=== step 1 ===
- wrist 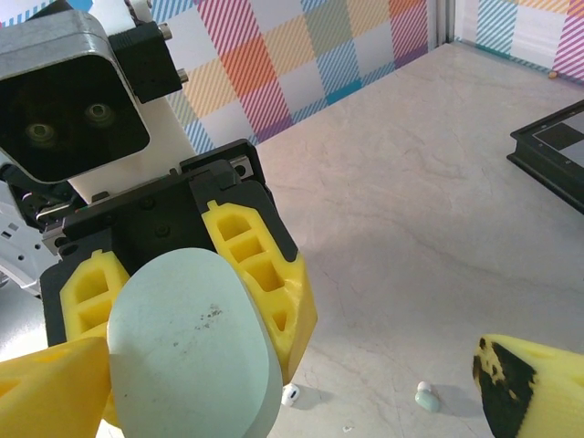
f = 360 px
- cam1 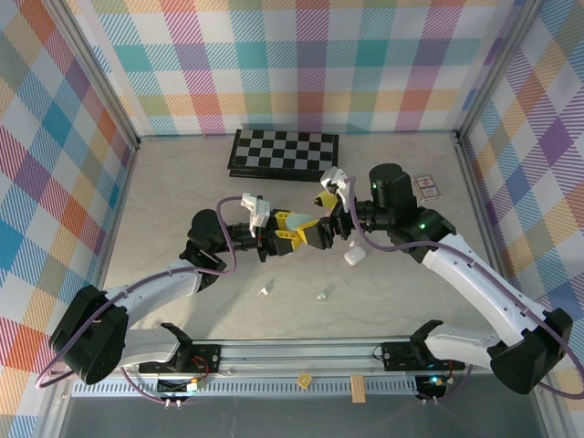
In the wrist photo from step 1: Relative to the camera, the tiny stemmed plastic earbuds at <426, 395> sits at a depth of 33.6 cm.
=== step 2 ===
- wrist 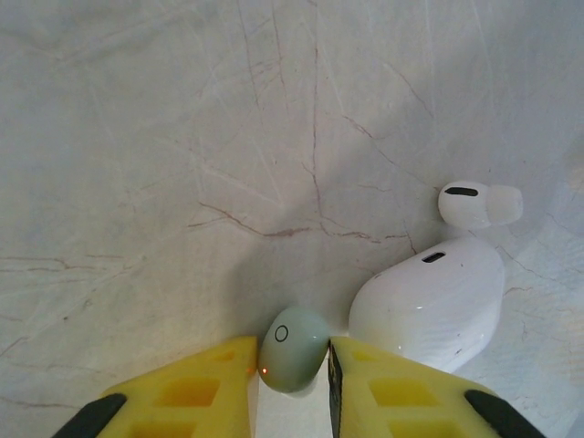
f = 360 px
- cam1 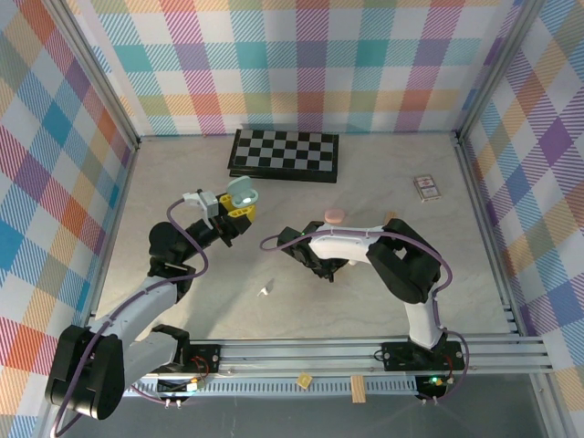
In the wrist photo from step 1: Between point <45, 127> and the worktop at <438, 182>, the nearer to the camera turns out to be point <45, 127>.
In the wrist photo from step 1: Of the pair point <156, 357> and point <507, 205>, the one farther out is point <507, 205>.
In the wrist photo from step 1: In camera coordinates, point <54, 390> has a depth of 7.1 cm.
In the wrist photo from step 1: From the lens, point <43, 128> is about 10.4 cm away.
